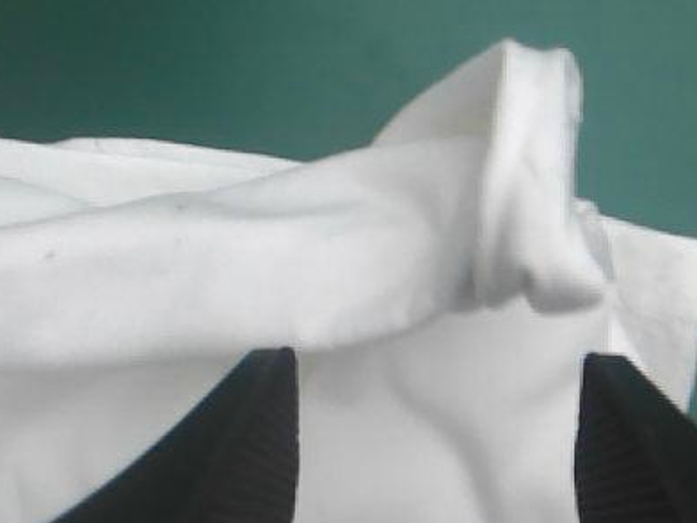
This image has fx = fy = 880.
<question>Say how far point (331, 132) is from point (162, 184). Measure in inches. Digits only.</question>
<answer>1.8</answer>
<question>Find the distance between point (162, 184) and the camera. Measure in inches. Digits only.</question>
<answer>9.1</answer>
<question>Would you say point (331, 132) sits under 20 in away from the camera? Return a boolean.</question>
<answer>True</answer>
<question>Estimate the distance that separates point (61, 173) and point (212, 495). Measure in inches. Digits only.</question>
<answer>6.5</answer>
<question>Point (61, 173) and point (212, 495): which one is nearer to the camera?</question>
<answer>point (212, 495)</answer>
